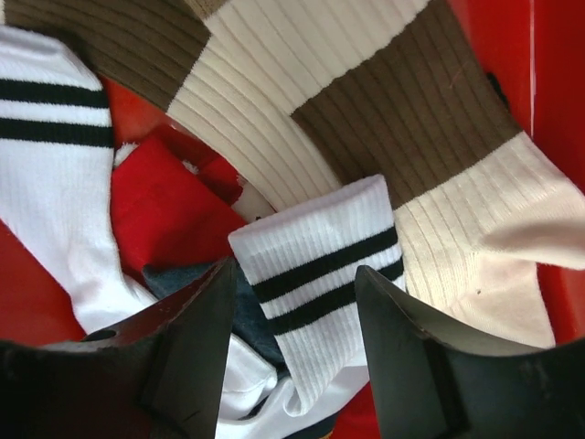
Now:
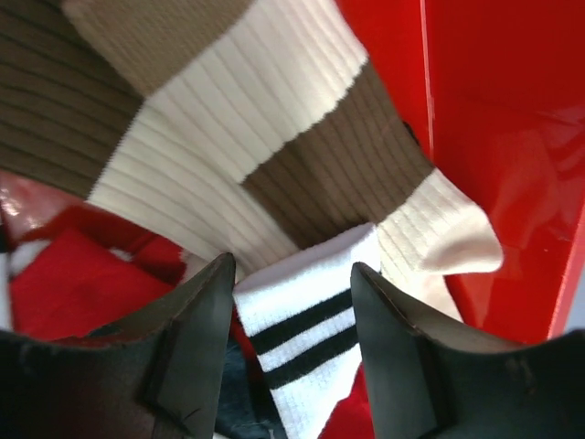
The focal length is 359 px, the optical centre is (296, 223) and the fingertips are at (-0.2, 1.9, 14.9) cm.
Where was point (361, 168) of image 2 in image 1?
[422, 118]
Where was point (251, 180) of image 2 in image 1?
[301, 114]
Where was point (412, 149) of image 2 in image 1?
[492, 105]
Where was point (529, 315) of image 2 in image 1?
out of view
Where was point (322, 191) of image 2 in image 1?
[373, 136]
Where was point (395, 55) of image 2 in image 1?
out of view
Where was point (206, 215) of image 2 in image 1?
[258, 143]
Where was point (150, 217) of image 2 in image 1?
[213, 137]
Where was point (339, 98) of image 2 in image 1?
[395, 34]
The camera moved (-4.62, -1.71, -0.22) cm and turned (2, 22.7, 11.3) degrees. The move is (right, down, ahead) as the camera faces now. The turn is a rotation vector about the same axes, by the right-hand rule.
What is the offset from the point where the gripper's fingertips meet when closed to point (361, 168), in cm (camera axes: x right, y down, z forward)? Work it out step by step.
Same point in image 1: (422, 118)
Lens distortion: small
With the camera's turn undone = (422, 118) rotated by (-2, -22.7, -11.3) degrees = (255, 128)
Shift in x = 255 - 361 = -106 px
Pixels from centre = 255 - 296 = -41 px
Depth = (focal length × move right - pixels from centre × move ahead) / shift = (359 × (-4.62) - (-41) × (-0.22)) / (-106) = (-1658.58 - 9.02) / (-106) = -1667.6 / (-106) = 15.7 cm
Right of the camera = (x - centre x) × depth / focal length = (361 - 296) × 15.7 / 359 = 2.8 cm
Down from the camera = (y - centre y) × depth / focal length = (168 - 223) × 15.7 / 359 = -2.4 cm
From the fingertips = (right, down, depth) - fingertips = (2.8, -2.4, 15.7) - (-0.2, 1.9, 14.9) = (3.0, -4.3, 0.8) cm
Would closing now pinch that exact spot? no
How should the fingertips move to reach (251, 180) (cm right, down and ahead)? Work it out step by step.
Same point in image 1: (301, 114)
Lens distortion: small
With the camera's turn undone = (301, 114) rotated by (-2, -22.7, -11.3) degrees = (130, 135)
Shift in x = 130 - 251 = -121 px
Pixels from centre = 130 - 296 = -166 px
Depth = (focal length × move right - pixels from centre × move ahead) / shift = (359 × (-4.62) - (-166) × (-0.22)) / (-121) = (-1658.58 - 36.52) / (-121) = -1695.1 / (-121) = 14.0 cm
Right of the camera = (x - centre x) × depth / focal length = (251 - 296) × 14.0 / 359 = -1.8 cm
Down from the camera = (y - centre y) × depth / focal length = (180 - 223) × 14.0 / 359 = -1.7 cm
From the fingertips = (right, down, depth) - fingertips = (-1.8, -1.7, 14.0) - (-0.2, 1.9, 14.9) = (-1.6, -3.6, -0.9) cm
Would closing now pinch that exact spot? no
